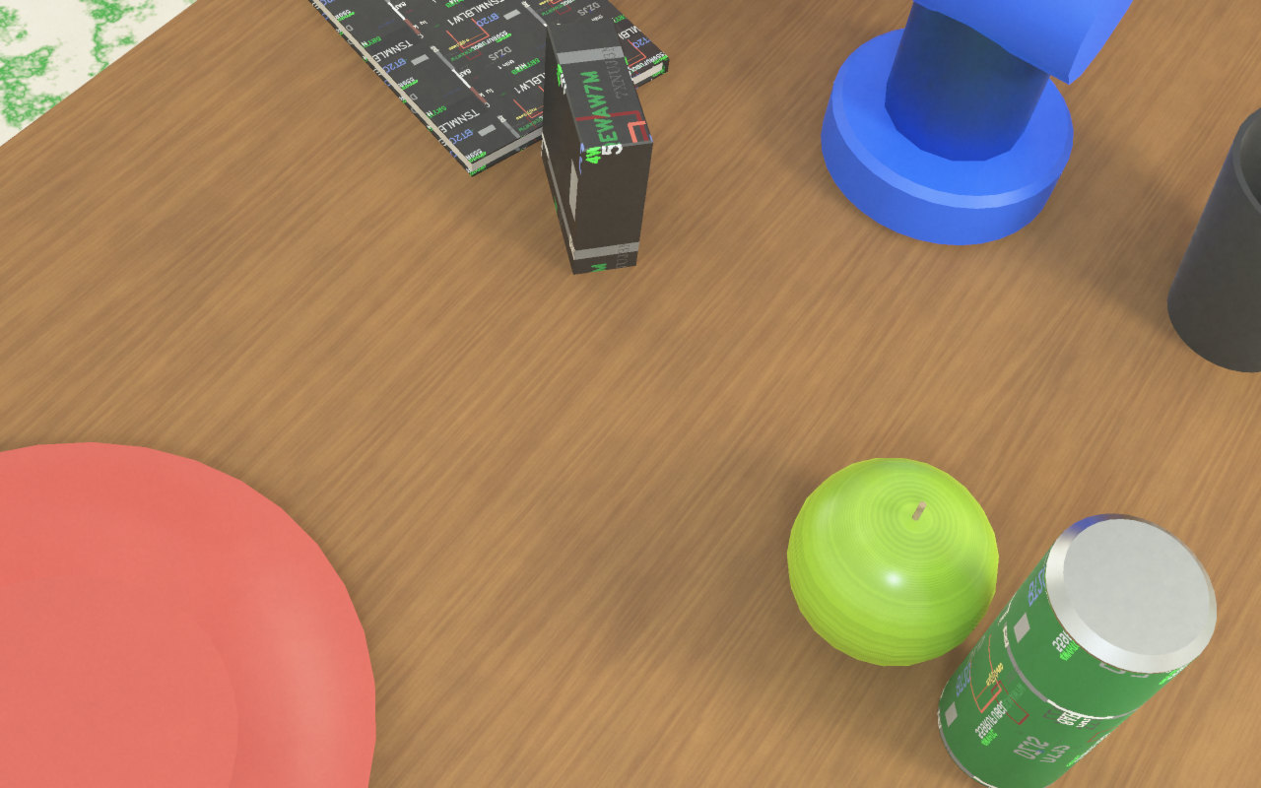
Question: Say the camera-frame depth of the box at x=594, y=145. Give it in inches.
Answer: ~22.5 inches.

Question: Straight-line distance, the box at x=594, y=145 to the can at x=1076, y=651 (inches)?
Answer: ~10.8 inches.

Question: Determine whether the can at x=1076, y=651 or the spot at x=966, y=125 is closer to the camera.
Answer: The can at x=1076, y=651.

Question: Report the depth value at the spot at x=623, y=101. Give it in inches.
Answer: ~23.0 inches.

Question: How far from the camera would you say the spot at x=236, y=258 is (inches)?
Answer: ~24.8 inches.

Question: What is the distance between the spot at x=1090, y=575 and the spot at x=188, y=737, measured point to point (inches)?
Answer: ~12.5 inches.

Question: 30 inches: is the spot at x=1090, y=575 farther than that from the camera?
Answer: No.

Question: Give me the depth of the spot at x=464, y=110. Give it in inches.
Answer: ~26.5 inches.

